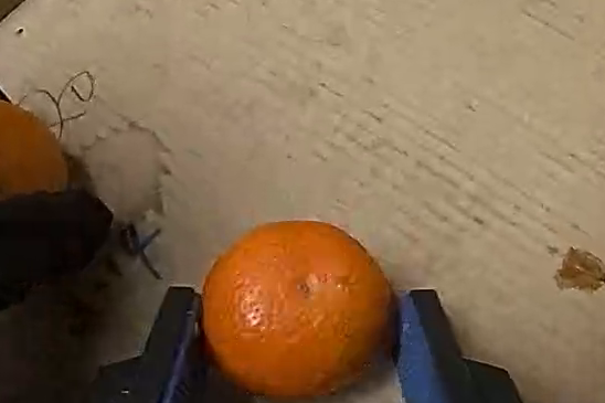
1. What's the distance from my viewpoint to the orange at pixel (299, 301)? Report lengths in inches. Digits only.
4.1
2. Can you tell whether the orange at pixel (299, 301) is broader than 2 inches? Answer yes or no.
no
